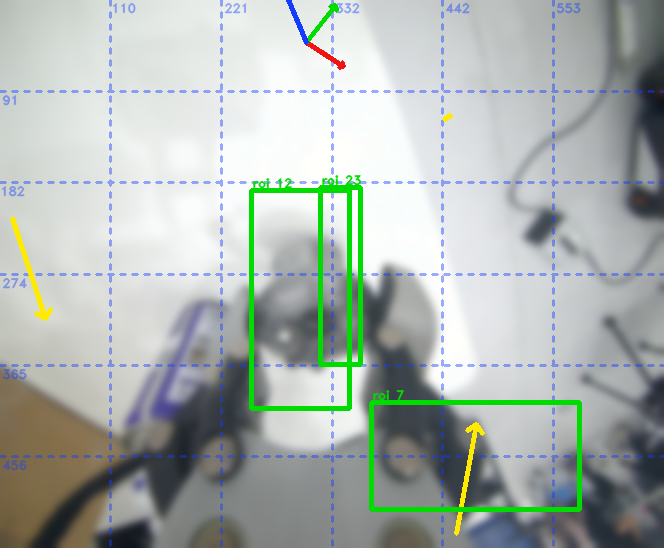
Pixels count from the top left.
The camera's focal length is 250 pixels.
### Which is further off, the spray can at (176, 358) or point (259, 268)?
That would be point (259, 268).

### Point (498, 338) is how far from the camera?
About 1.175 metres.

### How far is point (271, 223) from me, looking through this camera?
0.152 metres.

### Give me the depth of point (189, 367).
It's 0.121 metres away.

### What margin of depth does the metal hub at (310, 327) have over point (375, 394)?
Estimated 0.027 metres.

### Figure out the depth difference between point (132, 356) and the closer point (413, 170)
It's 0.047 metres deeper.

